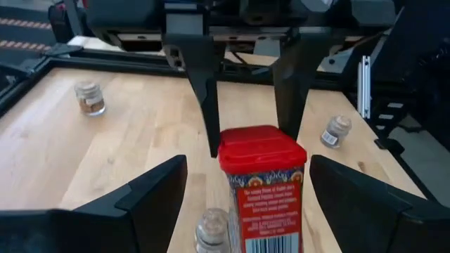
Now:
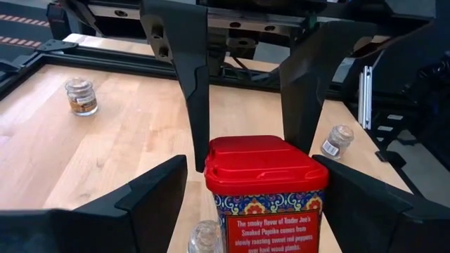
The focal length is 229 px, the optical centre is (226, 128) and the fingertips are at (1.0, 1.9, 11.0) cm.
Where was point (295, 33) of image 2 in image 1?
[283, 39]
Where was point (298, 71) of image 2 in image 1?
[285, 71]
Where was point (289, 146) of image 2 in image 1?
[281, 134]
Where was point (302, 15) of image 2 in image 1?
[288, 25]
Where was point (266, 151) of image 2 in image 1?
[263, 139]
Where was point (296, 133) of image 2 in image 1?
[286, 124]
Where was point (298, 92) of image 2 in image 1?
[285, 89]
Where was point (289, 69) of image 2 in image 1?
[279, 70]
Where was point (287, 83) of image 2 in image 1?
[278, 83]
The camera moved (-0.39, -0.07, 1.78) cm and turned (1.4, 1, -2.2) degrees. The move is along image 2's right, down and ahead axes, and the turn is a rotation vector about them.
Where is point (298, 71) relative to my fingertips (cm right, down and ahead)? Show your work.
Match in image 1: (285, 71)
Lens distortion: small
Without the rotation = (285, 71) rotated by (-1.4, -1, 2.2) degrees = (282, 79)
Parallax in x = 282 - 298 = -16 px
Pixels from centre = 282 - 226 = 56 px
Depth = (focal length × move right - pixels from centre × move ahead) / parallax = (229 × (-0.39) - 56 × 1.78) / (-16) = (-89.31 - 99.68) / (-16) = -188.99 / (-16) = 11.8 cm
Right of the camera = (x - centre x) × depth / focal length = (298 - 226) × 11.8 / 229 = 3.7 cm
Down from the camera = (y - centre y) × depth / focal length = (71 - 128) × 11.8 / 229 = -2.9 cm
From the fingertips = (right, down, depth) - fingertips = (3.7, -2.9, 11.8) - (1.0, 1.9, 11.0) = (2.7, -4.8, 0.8) cm
Between the fingers? no
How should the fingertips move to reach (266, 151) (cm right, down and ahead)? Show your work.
Match in image 1: (263, 139)
Lens distortion: small
Without the rotation = (263, 139) rotated by (-1.4, -1, 2.2) degrees = (258, 146)
Parallax in x = 258 - 266 = -8 px, too small to triangulate
Estimated depth ≈ 10.2 cm
Right of the camera = (x - centre x) × depth / focal length = (266 - 226) × 10.2 / 229 = 1.8 cm
Down from the camera = (y - centre y) × depth / focal length = (151 - 128) × 10.2 / 229 = 1.0 cm
From the fingertips = (right, down, depth) - fingertips = (1.8, 1.0, 10.2) - (1.0, 1.9, 11.0) = (0.8, -0.9, -0.8) cm
Between the fingers? maybe
